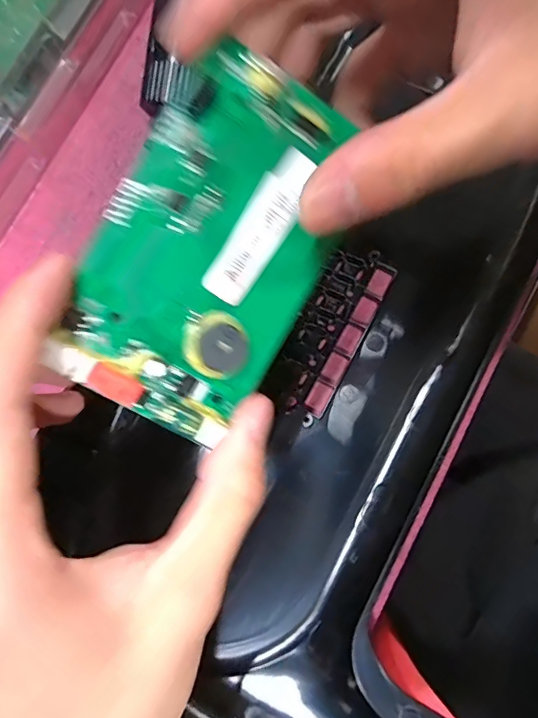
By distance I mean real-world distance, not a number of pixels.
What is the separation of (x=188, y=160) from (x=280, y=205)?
0.096 feet

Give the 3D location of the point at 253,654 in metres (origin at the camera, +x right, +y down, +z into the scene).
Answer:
(-0.006, 0.123, 0.214)

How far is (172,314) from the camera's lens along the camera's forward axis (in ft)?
0.486

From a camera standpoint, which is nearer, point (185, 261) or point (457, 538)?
point (185, 261)

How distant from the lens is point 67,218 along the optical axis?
0.873ft

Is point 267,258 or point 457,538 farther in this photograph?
point 457,538

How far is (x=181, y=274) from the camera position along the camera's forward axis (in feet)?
0.486

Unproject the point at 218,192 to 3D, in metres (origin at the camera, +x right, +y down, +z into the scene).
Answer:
(-0.015, -0.048, 0.149)

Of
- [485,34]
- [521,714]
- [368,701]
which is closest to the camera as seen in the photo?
[485,34]

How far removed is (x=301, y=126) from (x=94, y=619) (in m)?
0.141

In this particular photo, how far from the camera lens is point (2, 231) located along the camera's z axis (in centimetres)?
26.9

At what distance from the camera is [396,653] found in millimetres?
517

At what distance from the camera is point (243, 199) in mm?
151

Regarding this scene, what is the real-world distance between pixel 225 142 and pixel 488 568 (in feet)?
1.209

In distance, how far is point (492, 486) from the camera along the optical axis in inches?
15.70

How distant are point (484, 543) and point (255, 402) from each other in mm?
320

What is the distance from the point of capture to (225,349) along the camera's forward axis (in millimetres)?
146

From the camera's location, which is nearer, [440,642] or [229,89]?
[229,89]

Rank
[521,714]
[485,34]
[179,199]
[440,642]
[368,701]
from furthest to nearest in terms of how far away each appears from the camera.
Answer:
[440,642] > [521,714] > [368,701] > [179,199] > [485,34]

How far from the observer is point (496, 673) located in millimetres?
371

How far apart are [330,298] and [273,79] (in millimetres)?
111

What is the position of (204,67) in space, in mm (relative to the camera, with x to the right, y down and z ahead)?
(-18, -82, 144)

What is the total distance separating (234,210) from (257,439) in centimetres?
6.7
